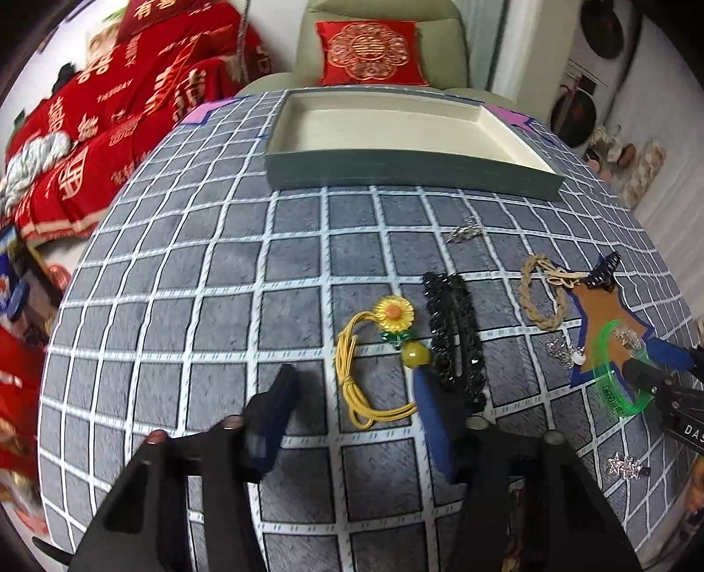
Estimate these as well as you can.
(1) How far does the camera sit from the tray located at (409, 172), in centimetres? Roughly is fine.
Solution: 20 centimetres
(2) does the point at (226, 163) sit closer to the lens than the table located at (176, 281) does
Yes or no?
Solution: No
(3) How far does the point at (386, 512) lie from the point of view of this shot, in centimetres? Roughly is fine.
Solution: 9 centimetres
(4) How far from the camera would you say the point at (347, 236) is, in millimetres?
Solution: 175 millimetres
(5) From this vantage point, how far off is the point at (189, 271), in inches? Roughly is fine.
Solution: 6 inches
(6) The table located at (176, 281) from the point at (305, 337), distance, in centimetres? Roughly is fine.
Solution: 10 centimetres
